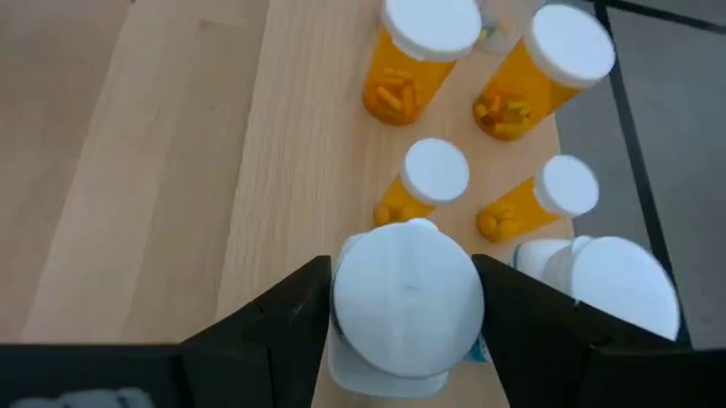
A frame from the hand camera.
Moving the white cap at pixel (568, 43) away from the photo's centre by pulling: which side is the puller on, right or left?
right
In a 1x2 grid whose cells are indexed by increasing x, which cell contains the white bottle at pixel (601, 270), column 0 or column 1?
column 1
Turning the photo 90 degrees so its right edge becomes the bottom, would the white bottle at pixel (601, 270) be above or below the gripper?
below
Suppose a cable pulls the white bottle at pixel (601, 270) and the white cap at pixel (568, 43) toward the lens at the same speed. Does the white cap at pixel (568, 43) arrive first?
no
